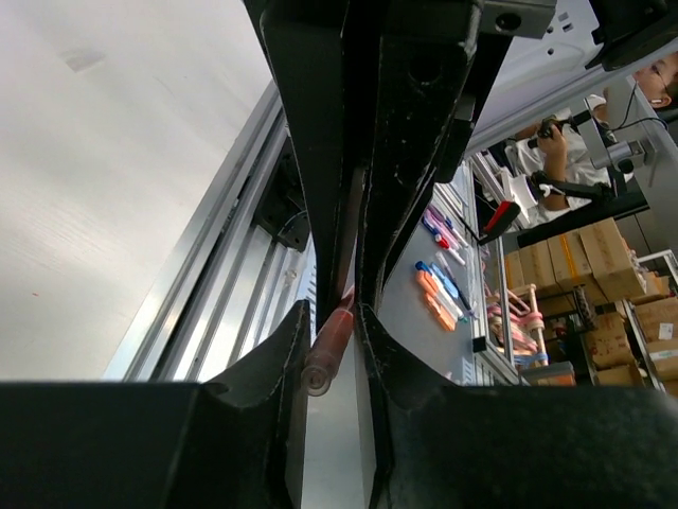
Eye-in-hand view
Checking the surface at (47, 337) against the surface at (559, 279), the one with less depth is the surface at (47, 337).
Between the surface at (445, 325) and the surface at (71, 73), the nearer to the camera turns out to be the surface at (71, 73).
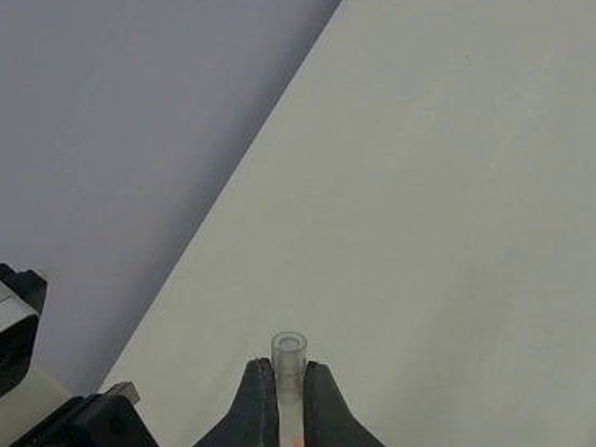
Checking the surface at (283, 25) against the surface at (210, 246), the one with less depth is the surface at (210, 246).
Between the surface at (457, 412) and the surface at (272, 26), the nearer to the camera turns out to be the surface at (457, 412).
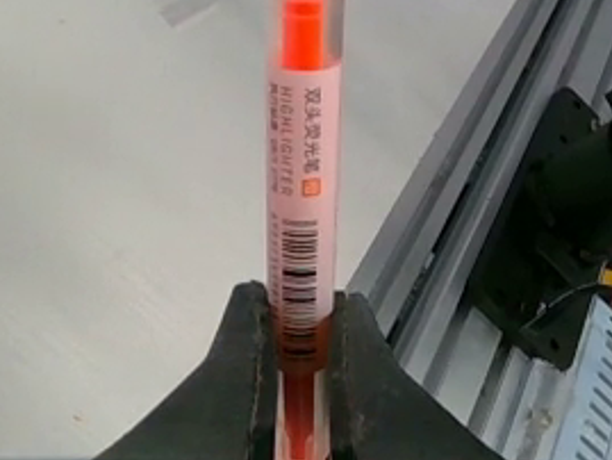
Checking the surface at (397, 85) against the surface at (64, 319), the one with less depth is the surface at (64, 319).
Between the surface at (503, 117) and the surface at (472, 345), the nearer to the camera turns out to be the surface at (472, 345).
